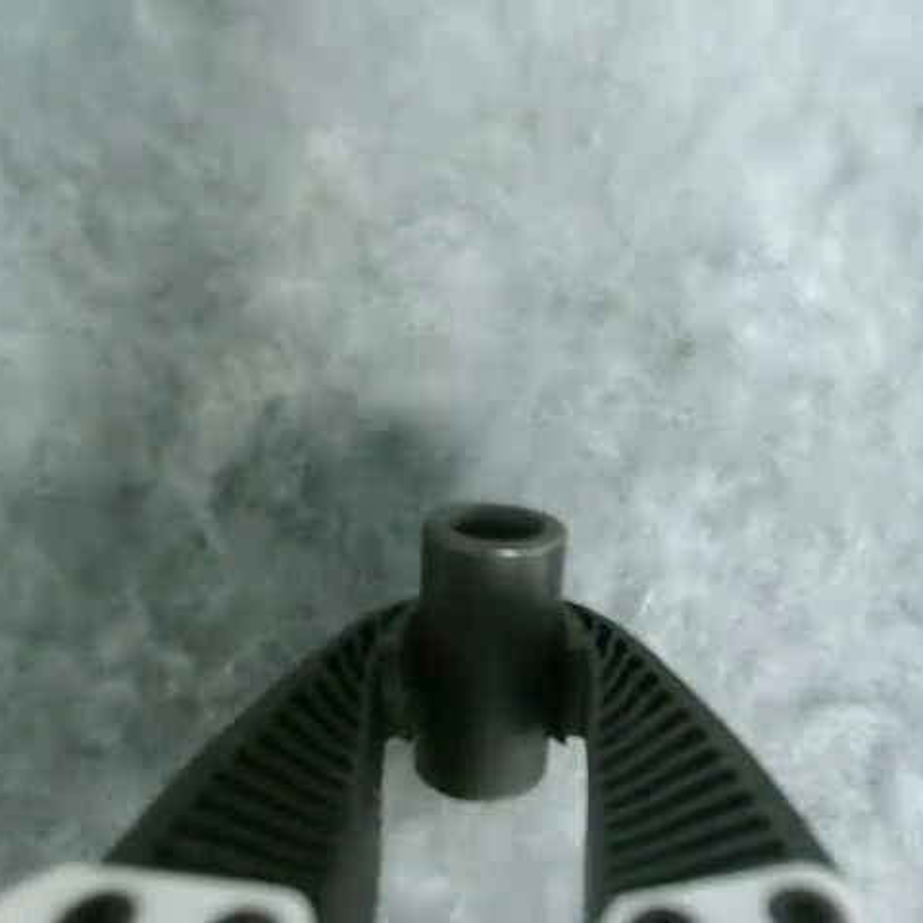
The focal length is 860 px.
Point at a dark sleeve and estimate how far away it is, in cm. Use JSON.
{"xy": [489, 616], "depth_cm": 10.7}
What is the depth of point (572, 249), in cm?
16.2
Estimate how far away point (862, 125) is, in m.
0.19
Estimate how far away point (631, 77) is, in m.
0.17
